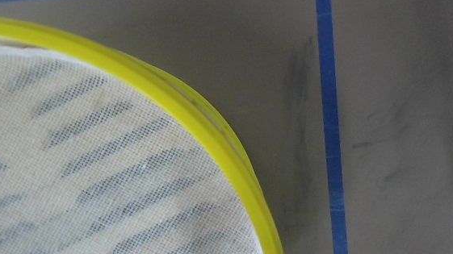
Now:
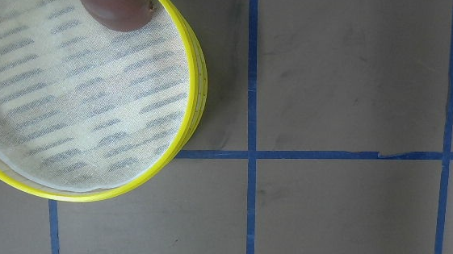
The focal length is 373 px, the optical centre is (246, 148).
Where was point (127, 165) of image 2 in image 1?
out of view
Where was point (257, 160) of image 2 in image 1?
out of view
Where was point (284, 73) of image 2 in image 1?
[390, 175]
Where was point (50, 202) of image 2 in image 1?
out of view
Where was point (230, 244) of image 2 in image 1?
out of view
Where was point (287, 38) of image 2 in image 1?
[391, 115]
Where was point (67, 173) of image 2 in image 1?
out of view
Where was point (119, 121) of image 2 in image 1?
out of view
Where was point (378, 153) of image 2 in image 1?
out of view
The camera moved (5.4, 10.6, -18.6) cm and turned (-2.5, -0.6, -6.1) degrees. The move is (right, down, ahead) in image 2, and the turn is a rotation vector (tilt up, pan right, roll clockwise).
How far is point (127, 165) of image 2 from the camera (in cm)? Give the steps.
Same point in image 1: out of view, so can't triangulate
Depth by eye: about 36.0 cm
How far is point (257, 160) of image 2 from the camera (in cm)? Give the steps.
Same point in image 1: out of view, so can't triangulate
Depth by eye: about 45.4 cm
